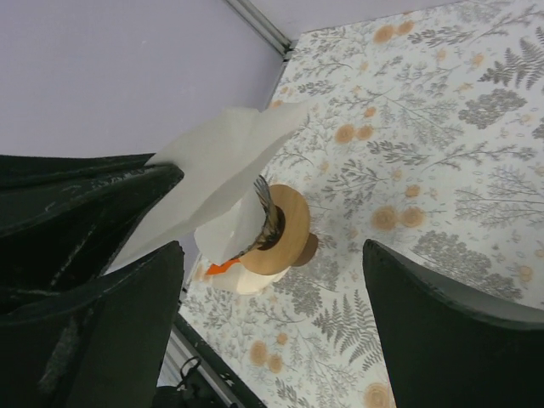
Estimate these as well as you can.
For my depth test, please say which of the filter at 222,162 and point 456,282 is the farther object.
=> filter at 222,162
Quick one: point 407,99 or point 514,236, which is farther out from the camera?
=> point 407,99
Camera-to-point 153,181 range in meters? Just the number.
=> 0.155
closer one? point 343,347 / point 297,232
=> point 297,232
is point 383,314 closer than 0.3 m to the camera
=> Yes
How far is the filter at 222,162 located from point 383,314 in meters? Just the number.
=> 0.093
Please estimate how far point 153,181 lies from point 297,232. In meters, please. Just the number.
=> 0.258
